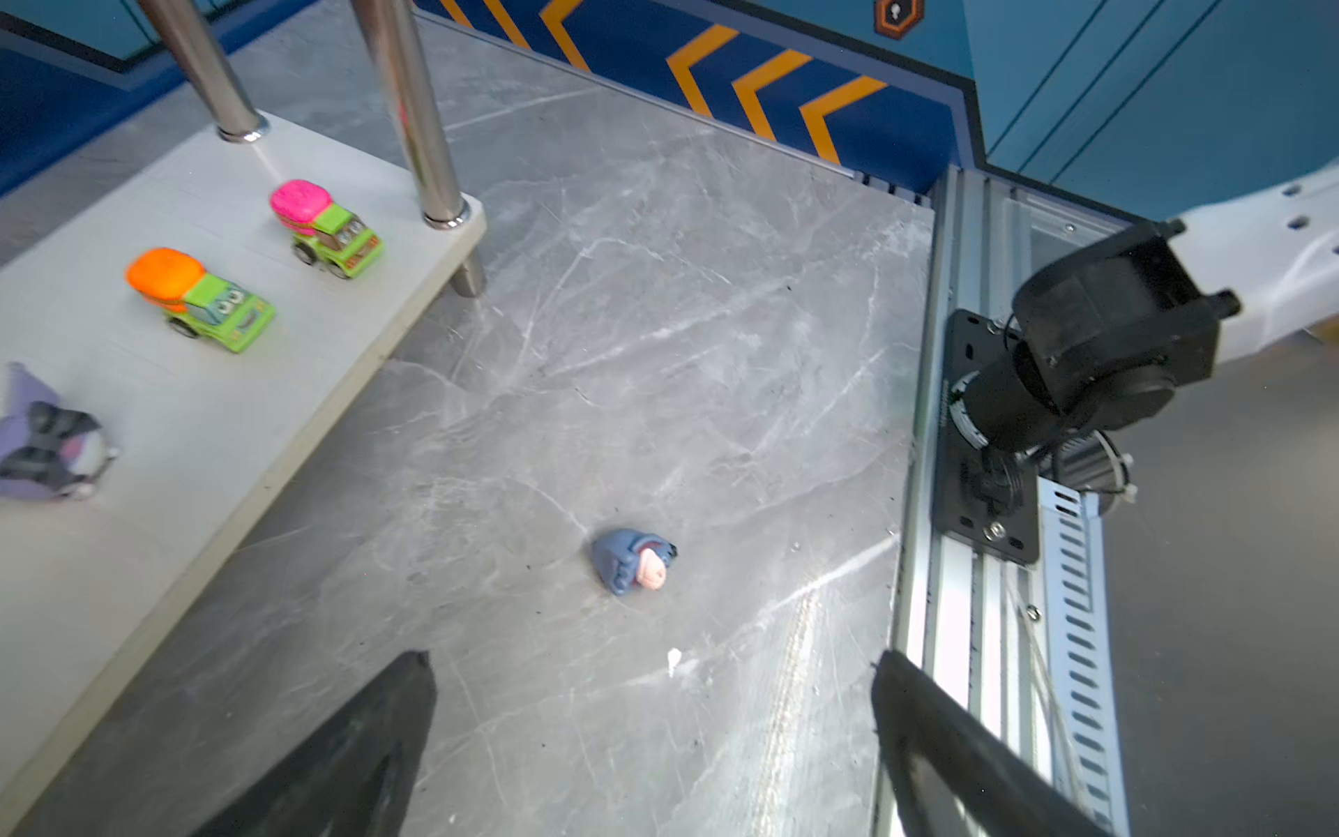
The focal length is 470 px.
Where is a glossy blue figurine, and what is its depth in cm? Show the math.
Pixel: (630, 556)
Edge pixels: (595, 566), (676, 552)
Size in pixels = √((676 − 595)² + (566 − 552)²) = 82 px
Physical size ≈ 4.8 cm
Depth = focal length × physical size / size in pixels = 470 × 4.8 / 82 = 27.5 cm
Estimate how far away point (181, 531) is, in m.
0.209
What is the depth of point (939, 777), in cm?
7.8
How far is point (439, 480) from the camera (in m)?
0.300
